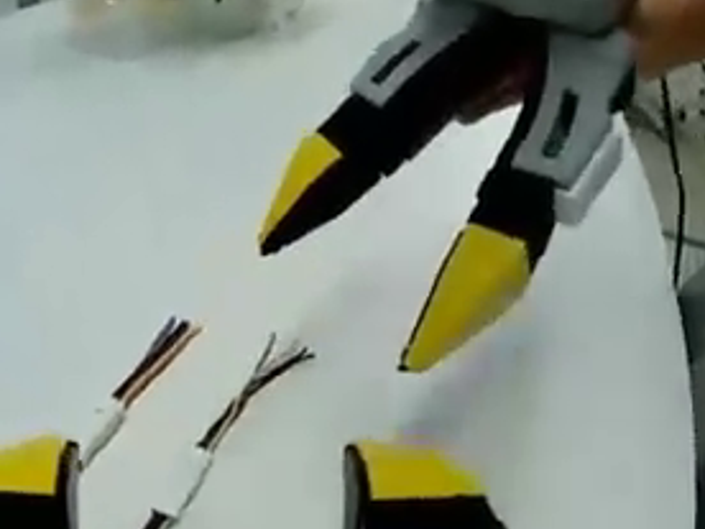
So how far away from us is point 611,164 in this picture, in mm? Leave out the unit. 163
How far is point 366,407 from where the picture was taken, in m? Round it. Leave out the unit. 0.24
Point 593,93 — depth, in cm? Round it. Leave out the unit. 17
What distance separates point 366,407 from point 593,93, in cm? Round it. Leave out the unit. 16
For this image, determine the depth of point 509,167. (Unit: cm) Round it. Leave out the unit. 17
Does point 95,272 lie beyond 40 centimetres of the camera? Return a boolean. false
